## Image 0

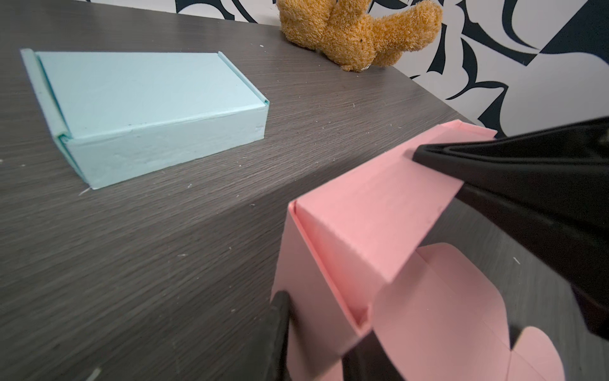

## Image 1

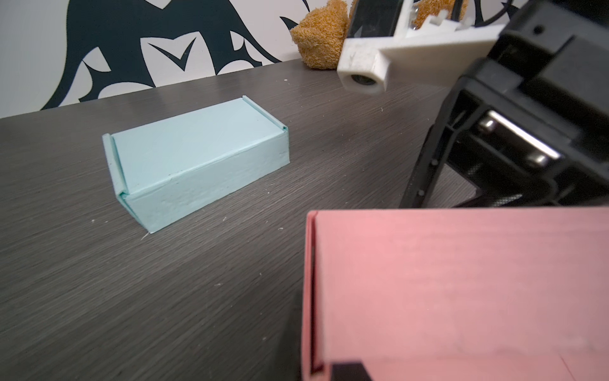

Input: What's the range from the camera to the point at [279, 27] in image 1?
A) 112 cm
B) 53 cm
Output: B) 53 cm
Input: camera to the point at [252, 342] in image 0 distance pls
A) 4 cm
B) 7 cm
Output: B) 7 cm
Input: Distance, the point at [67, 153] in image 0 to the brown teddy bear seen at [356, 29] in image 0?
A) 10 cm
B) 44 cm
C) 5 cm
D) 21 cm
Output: B) 44 cm
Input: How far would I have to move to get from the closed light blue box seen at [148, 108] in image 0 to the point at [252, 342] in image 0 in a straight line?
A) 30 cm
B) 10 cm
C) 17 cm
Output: C) 17 cm
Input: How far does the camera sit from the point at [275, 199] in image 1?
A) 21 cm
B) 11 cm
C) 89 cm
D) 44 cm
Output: A) 21 cm
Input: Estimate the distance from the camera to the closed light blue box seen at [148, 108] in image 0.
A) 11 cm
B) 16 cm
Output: B) 16 cm
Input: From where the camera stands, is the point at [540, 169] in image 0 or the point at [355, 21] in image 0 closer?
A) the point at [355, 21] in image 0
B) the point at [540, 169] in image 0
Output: B) the point at [540, 169] in image 0
